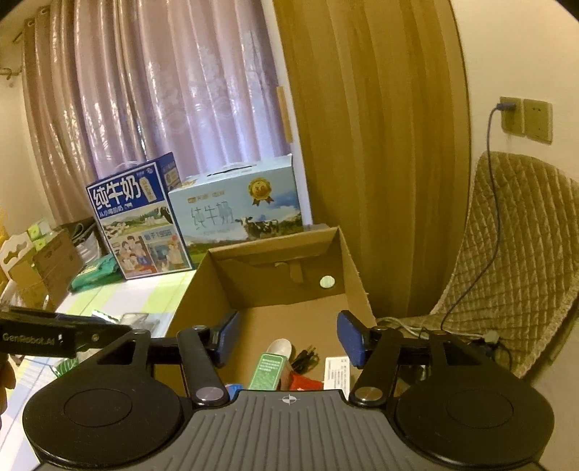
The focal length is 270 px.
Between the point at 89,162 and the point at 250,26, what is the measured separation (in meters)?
1.221

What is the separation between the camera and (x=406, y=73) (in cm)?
52.4

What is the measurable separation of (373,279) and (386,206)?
0.786 ft

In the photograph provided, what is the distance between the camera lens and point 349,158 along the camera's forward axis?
2.080ft

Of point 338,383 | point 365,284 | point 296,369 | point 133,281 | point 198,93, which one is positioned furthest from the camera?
point 198,93

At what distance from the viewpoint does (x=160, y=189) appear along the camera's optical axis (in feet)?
1.723

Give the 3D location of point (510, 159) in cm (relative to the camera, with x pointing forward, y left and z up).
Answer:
(42.9, -49.2, 20.3)

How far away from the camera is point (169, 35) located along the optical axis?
1.028 meters

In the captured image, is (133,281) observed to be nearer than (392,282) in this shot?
Yes

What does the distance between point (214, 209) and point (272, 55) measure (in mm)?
1061

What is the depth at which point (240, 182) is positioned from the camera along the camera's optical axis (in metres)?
0.519

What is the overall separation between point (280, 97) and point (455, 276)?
33.05 inches

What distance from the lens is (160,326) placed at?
0.466 metres

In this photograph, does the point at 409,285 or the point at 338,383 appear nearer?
the point at 338,383

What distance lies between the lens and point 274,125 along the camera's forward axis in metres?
1.290

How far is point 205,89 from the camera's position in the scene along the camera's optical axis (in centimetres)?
120.3

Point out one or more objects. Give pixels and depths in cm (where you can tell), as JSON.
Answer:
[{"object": "quilted chair", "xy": [513, 253], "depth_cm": 44.9}, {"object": "white spoon", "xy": [280, 346], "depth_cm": 36.6}, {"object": "open cardboard box", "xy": [274, 245], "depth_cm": 40.7}, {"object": "trailing cable", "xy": [496, 202]}, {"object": "white packet", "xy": [336, 373], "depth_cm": 25.6}, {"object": "green carton", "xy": [266, 370], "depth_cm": 27.1}]

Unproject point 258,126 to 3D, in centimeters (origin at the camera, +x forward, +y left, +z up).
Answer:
(128.9, 15.5, 63.9)
